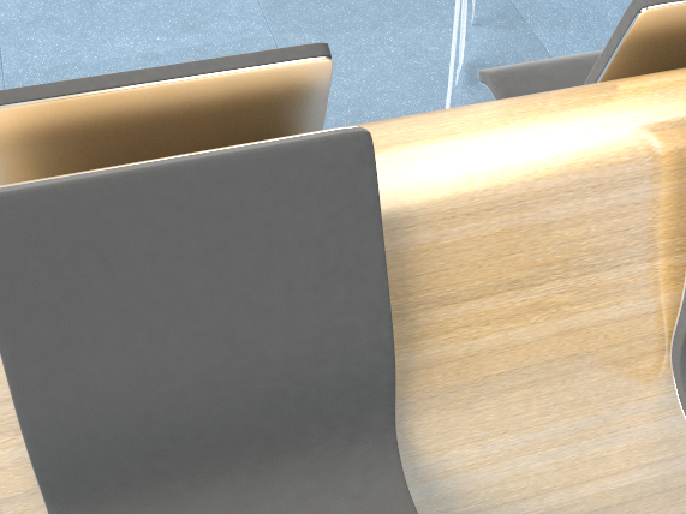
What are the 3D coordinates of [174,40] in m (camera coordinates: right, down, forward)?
(-0.47, -0.61, 3.05)

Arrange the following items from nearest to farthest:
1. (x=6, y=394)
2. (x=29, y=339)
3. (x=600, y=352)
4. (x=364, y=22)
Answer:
(x=29, y=339)
(x=6, y=394)
(x=600, y=352)
(x=364, y=22)

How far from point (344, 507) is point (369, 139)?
55cm

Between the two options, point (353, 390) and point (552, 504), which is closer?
point (353, 390)

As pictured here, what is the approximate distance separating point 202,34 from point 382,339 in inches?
72.3

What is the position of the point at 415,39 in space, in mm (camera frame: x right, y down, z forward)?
(208, -629, 3058)

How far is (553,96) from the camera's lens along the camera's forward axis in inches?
61.7

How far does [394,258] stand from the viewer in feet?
4.89

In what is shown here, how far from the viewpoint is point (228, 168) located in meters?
1.31

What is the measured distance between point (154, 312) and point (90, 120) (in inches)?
11.6

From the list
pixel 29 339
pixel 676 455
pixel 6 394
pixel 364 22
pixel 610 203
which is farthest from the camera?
pixel 364 22

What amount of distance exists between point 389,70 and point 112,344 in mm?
1763

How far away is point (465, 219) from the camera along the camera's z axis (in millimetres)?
1494

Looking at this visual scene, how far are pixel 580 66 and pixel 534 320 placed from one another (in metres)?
0.87

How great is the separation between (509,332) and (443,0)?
1.84 metres

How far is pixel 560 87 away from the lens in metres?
2.22

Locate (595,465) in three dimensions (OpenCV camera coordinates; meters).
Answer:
(0.42, 0.35, 1.75)

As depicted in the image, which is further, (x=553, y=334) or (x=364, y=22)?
(x=364, y=22)

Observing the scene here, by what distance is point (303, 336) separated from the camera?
142cm

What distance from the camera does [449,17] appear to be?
3137 millimetres

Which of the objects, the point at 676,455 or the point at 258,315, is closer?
the point at 258,315

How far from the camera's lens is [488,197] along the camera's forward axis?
1490 millimetres

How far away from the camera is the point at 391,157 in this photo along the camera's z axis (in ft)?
4.83
